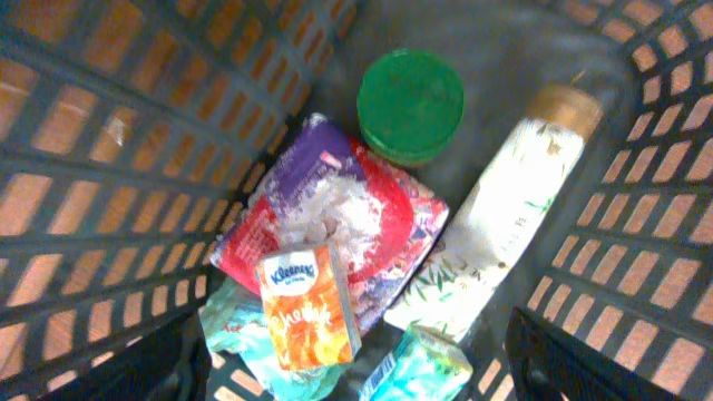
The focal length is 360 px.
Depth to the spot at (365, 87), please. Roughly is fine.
It's 22 cm away.
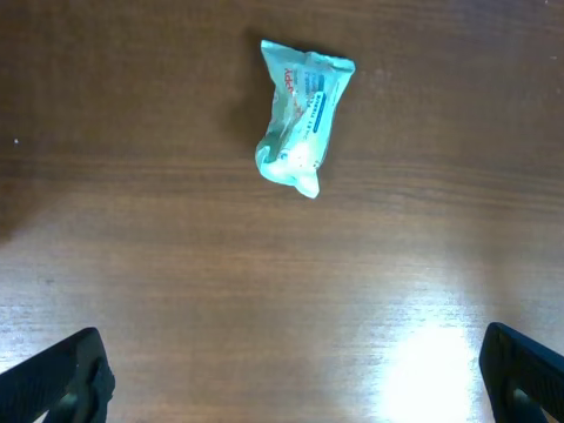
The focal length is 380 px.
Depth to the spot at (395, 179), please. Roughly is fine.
It's 38 cm away.
